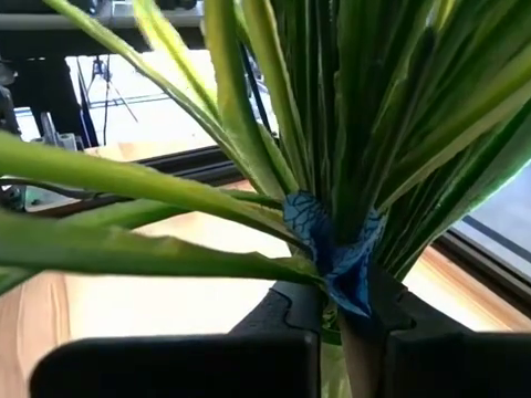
Question: If I want the fingers aimed exactly at the blue scrap near x=329, y=245, how do I shift them without going forward?
Answer: left 0.3 centimeters; up 1.2 centimeters

Question: What's the depth of the blue scrap near x=329, y=245 in this frame?
Answer: 9.3 centimeters

